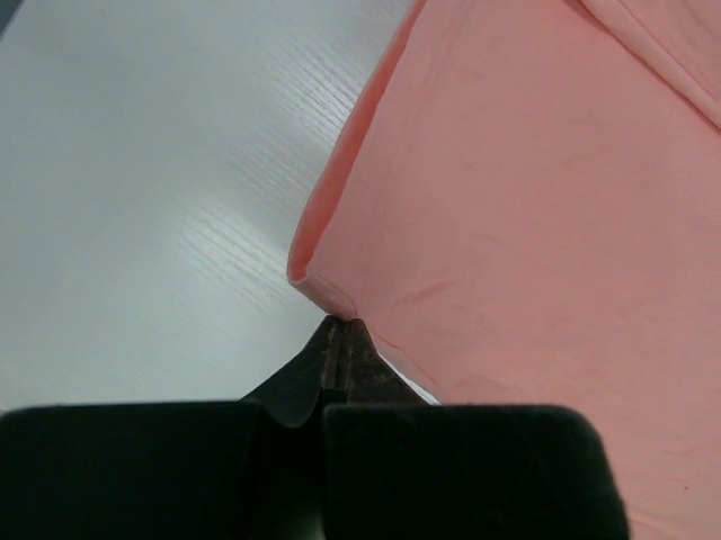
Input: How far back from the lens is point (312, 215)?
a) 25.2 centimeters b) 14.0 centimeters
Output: a)
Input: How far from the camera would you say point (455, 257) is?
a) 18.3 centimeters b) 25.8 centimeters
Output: b)
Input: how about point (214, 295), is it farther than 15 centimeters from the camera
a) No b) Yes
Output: b)
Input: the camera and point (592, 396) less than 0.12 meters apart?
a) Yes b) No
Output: b)
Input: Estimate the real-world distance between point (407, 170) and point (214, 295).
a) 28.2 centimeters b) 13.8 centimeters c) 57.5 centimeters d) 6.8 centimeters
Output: b)
